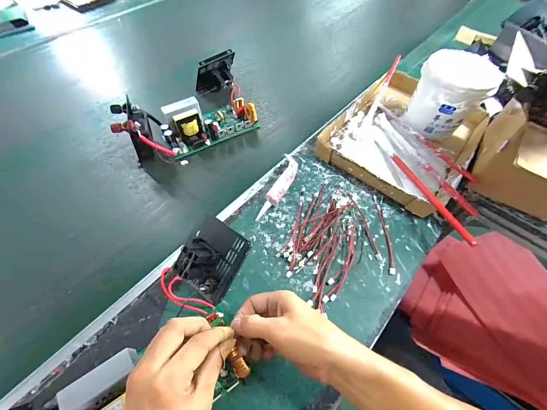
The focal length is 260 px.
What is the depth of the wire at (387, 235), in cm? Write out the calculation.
Endpoints: (379, 204), (393, 275)
Actual size ~ 11.2 cm
Size in the image = sqrt((393 - 379)**2 + (275 - 204)**2) = 72 px
Distance = focal length * actual size / size in the image = 260 * 11.2 / 72 = 40.4 cm
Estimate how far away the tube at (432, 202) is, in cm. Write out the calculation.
Endpoints: (392, 155), (475, 245)
Actual size ~ 19.4 cm
Size in the image = sqrt((475 - 392)**2 + (245 - 155)**2) = 122 px
Distance = focal length * actual size / size in the image = 260 * 19.4 / 122 = 41.3 cm
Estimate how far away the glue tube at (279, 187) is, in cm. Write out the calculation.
Endpoints: (289, 154), (257, 220)
Actual size ~ 12.2 cm
Size in the image = sqrt((289 - 257)**2 + (220 - 154)**2) = 73 px
Distance = focal length * actual size / size in the image = 260 * 12.2 / 73 = 43.5 cm
